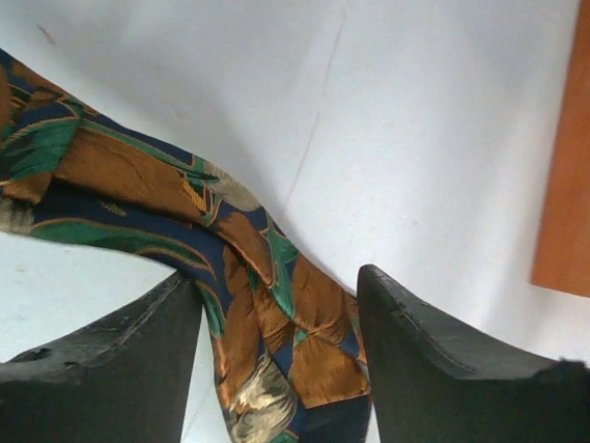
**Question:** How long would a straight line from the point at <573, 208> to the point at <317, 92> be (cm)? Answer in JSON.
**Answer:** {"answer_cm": 22.7}

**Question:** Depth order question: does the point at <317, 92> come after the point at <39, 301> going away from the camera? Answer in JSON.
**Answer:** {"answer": true}

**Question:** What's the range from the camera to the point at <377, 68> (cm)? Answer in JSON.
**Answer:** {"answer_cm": 24.3}

